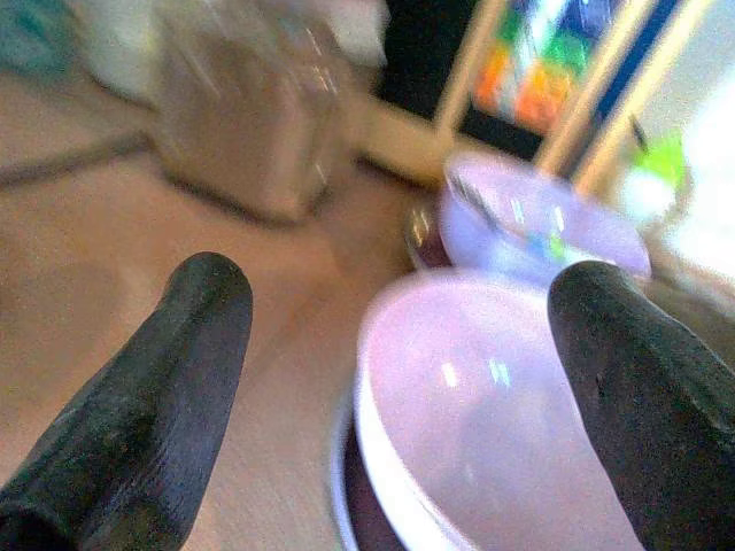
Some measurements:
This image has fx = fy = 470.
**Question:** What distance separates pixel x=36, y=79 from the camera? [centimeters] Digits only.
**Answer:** 37.8

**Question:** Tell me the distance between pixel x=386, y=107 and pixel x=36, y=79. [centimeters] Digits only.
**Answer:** 28.8

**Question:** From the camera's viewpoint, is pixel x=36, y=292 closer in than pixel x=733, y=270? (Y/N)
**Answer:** Y.

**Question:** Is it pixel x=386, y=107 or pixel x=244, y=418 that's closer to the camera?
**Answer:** pixel x=244, y=418

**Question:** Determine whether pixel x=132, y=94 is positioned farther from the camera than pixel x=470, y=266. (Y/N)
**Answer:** Y.

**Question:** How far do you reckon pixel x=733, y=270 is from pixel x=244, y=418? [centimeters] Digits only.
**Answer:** 54.6

